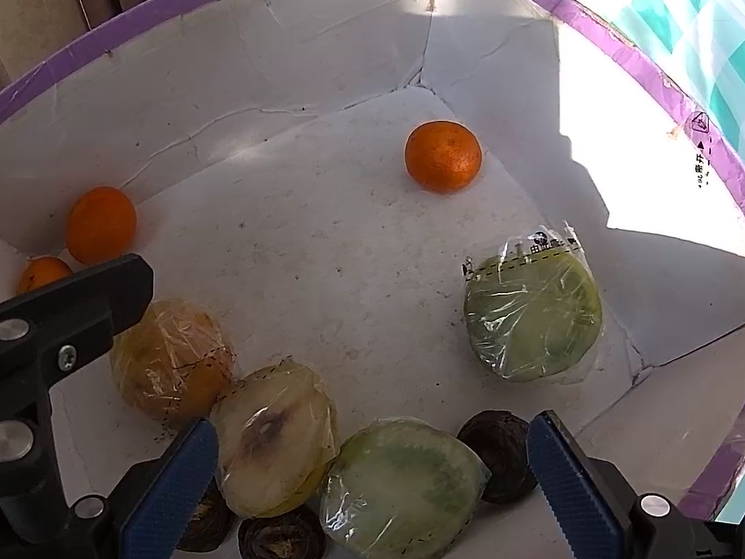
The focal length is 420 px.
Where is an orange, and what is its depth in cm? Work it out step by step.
Position in the image: (441, 149)
Edge pixels: (404, 157), (481, 157)
Size in pixels = 481 - 404 = 77 px
Actual size ≈ 4.2 cm
Depth = focal length * actual size / size in pixels = 420 * 4.2 / 77 = 22.9 cm
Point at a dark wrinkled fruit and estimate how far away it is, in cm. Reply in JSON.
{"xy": [495, 435], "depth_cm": 16.0}
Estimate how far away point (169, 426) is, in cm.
17.3
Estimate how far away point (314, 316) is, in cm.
20.6
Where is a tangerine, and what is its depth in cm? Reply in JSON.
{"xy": [47, 269], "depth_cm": 17.6}
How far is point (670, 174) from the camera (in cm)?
15.0
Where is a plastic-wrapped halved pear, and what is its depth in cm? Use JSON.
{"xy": [275, 423], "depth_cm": 15.4}
